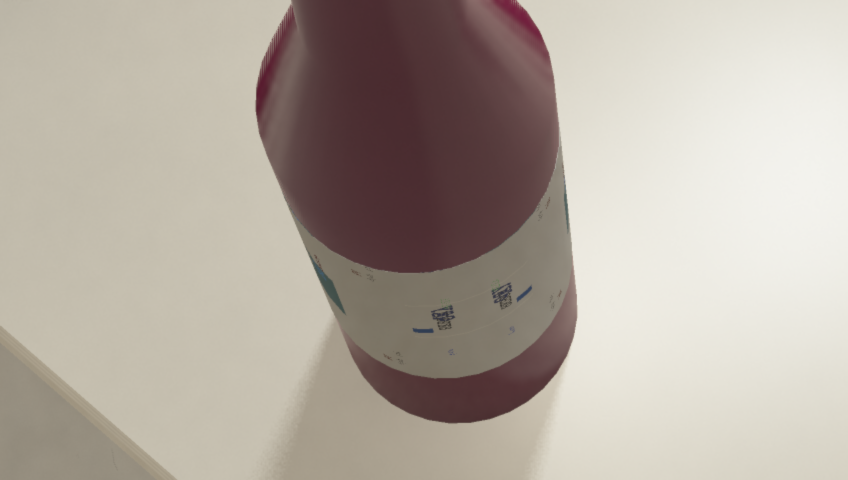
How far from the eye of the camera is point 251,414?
1.922 feet

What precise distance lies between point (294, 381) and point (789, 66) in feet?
0.502

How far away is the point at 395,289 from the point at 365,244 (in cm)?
2.6

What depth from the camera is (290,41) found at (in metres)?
0.430

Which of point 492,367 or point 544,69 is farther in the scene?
point 492,367

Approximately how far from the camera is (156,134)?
0.615 m

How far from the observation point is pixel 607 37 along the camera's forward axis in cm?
61.2

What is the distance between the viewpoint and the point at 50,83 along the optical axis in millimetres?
623

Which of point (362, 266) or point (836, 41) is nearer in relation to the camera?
point (362, 266)

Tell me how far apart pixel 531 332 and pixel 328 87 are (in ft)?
0.424

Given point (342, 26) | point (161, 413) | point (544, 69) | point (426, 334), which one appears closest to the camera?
point (342, 26)

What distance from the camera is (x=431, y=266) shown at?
46.9 centimetres

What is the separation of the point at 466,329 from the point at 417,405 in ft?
0.213

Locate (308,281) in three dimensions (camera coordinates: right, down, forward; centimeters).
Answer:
(-3.0, 1.1, 59.7)

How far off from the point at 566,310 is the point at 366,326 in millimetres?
60

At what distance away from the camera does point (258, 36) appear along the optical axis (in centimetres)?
62.2

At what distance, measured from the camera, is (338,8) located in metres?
0.392

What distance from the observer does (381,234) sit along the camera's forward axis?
452 millimetres

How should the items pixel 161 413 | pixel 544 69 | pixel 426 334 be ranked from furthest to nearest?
pixel 161 413 → pixel 426 334 → pixel 544 69

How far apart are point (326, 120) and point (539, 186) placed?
0.186ft

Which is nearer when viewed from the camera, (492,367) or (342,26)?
(342,26)

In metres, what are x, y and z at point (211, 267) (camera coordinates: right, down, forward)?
(-0.055, 0.007, 0.600)

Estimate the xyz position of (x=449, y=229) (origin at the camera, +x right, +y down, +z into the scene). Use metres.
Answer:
(0.005, -0.002, 0.452)
